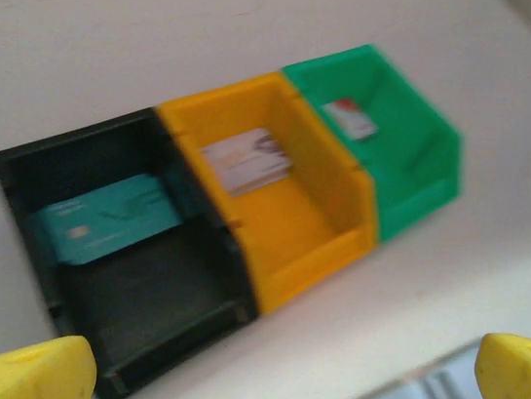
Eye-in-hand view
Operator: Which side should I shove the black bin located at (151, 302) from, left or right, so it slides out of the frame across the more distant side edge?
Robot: left
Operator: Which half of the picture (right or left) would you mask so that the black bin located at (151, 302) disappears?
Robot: left
